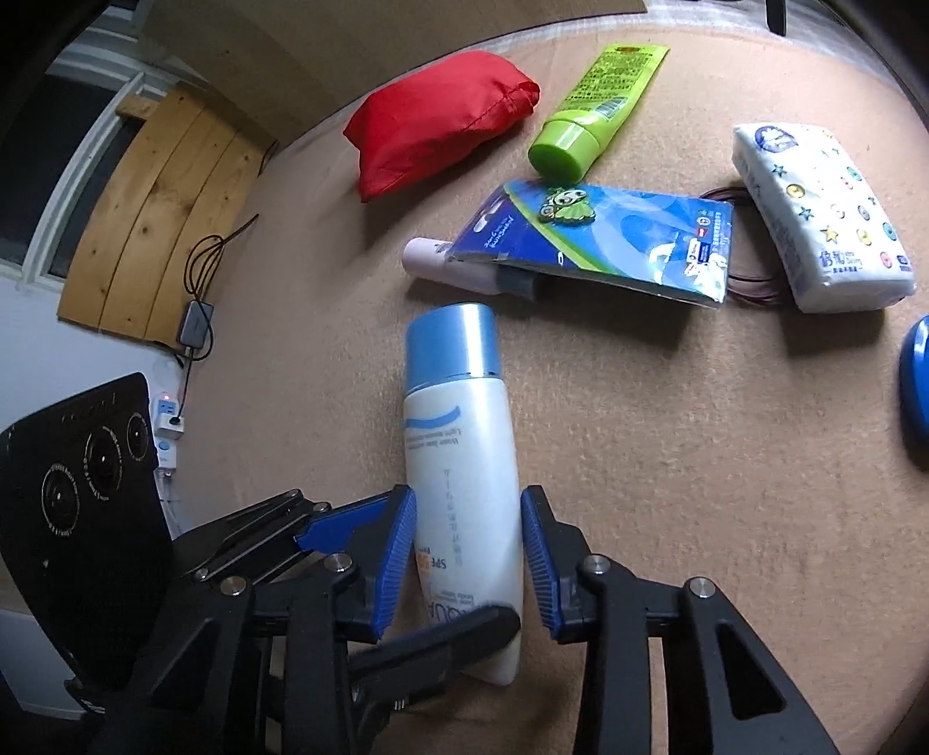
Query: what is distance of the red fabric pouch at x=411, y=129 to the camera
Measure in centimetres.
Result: About 15.4 centimetres from the camera.
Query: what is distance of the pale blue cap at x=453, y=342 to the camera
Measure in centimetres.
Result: About 12.5 centimetres from the camera.
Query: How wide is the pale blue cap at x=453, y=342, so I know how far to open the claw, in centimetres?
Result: Somewhere near 3.5 centimetres.
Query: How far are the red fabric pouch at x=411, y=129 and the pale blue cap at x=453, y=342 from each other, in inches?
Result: I'd say 5.3 inches.
